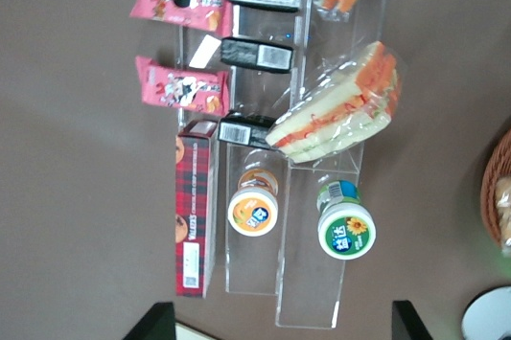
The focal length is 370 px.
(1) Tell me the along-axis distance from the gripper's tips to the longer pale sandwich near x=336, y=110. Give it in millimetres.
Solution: 161 millimetres.
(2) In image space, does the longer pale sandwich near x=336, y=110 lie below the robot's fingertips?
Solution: No.
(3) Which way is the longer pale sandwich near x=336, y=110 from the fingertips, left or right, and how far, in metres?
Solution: 0.031 metres to the right.
